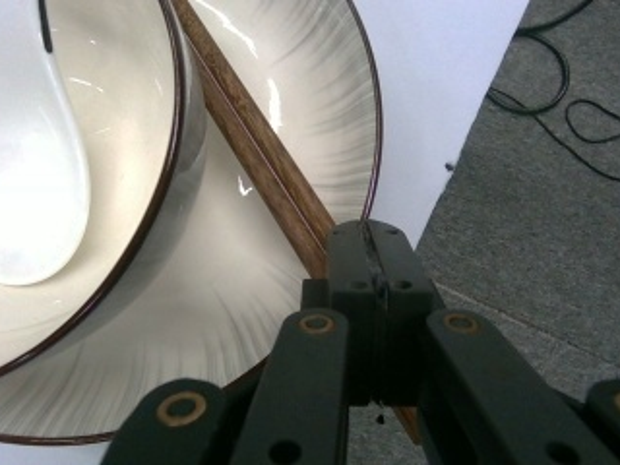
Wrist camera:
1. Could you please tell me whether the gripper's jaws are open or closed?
They look closed.
2. How far is the point at (95, 88) from where the picture was taken in millimeters?
130 mm
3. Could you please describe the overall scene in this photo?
A dark gripper reaches in from the bottom of the view, over the edge of a cream plate with a brown rim that sits on a white surface. On the plate are a matching bowl with a white spoon in it and a pair of brown wooden chopsticks. To the right, a grey carpeted floor with a dark cable is visible.
4. How much farther away does the point at (376, 217) sit than the chopsticks at (252, 146) in millimeters?
42 mm
5. How far is the bowl at (126, 210) from me, looking through this camera in millimeters?
130 mm
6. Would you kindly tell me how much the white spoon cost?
I'm sorry, but the spoon's price can't be told from this photo.
